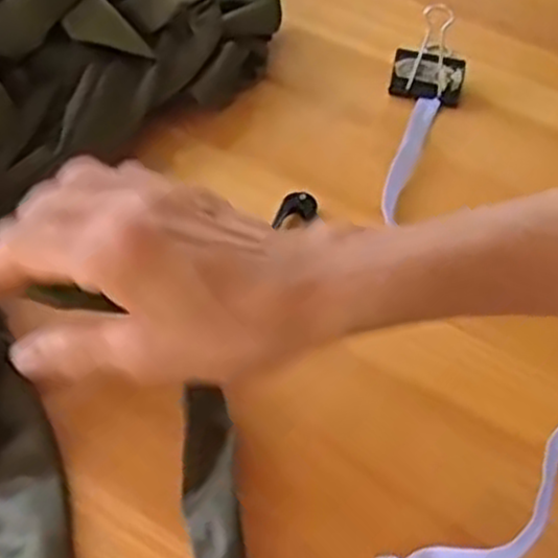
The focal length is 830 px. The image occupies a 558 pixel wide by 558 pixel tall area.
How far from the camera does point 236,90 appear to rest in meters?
0.482

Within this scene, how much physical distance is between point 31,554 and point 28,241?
121mm

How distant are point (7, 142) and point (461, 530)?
0.283 metres

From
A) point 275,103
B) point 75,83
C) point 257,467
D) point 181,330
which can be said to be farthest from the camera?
point 275,103

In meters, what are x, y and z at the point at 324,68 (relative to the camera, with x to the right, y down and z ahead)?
(0.028, -0.128, 0.499)

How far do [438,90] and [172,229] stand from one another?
0.246 meters

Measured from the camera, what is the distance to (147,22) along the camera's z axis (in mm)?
464

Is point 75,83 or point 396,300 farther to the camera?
point 75,83

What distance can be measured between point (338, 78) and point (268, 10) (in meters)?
0.057

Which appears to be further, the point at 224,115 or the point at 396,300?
the point at 224,115

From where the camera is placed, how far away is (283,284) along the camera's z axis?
286mm

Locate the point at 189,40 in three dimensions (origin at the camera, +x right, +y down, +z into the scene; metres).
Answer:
(-0.049, -0.133, 0.461)

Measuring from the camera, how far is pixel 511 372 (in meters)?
0.379

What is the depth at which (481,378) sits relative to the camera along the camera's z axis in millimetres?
379

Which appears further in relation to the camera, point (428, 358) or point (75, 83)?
point (75, 83)

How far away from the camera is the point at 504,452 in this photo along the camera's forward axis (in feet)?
1.177

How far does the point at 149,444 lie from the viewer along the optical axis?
0.366m

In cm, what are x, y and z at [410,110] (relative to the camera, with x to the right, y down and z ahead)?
(7.6, -9.8, 47.4)

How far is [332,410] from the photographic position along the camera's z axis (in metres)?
0.369

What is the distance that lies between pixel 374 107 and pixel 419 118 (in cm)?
2.8

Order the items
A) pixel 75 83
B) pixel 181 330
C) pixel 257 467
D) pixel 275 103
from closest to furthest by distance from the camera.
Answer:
pixel 181 330, pixel 257 467, pixel 75 83, pixel 275 103

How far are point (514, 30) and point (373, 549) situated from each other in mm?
344

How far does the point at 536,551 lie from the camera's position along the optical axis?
1.089ft
